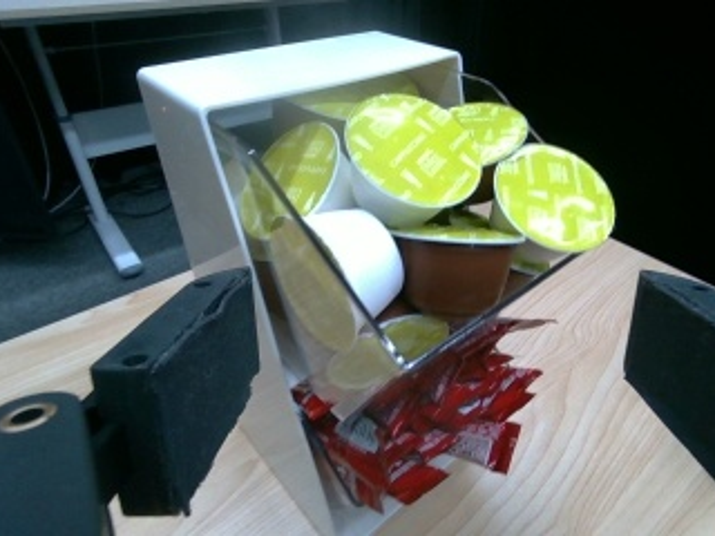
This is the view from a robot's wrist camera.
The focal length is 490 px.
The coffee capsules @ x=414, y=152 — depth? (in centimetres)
Around 18 centimetres

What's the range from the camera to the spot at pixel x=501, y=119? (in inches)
Around 8 inches

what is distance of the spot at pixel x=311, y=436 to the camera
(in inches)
Around 10 inches

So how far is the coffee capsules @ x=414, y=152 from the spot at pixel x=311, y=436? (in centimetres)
Around 16 centimetres

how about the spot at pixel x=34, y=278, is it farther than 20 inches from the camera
Yes

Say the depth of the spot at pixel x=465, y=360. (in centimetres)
Around 26 centimetres

